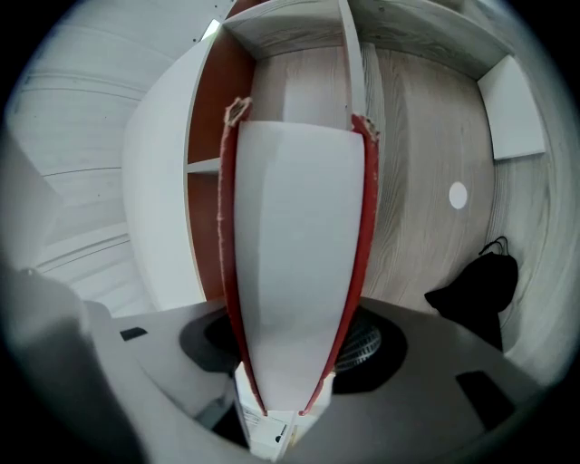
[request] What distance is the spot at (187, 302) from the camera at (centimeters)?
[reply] 58.8
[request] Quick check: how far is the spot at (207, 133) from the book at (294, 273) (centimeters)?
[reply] 23.0
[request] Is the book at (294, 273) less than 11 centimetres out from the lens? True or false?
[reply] True.
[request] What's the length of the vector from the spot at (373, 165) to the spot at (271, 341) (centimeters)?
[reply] 9.8
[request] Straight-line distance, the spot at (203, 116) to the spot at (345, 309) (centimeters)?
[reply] 27.0
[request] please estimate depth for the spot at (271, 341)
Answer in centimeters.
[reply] 6.3
